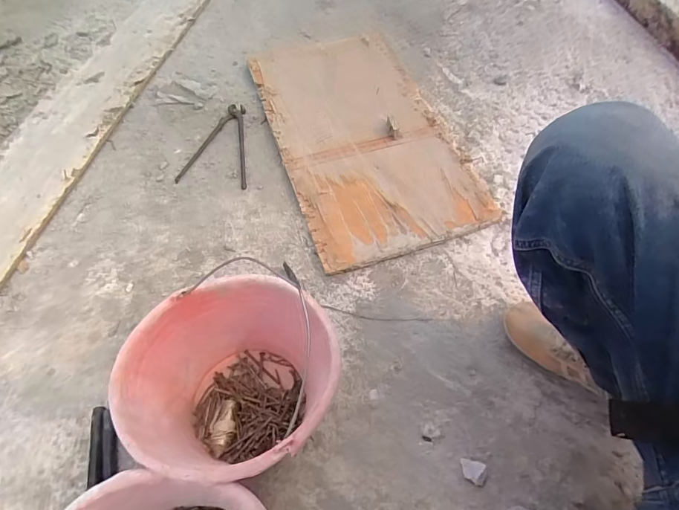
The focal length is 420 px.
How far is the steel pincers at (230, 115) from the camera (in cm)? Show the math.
Endpoints: (241, 104), (241, 189)
Physical span ~ 18.1 cm
Span in the image = 189 - 104 = 85 px
Depth = focal length * physical span / span in the image = 420 * 18.1 / 85 = 89.4 cm
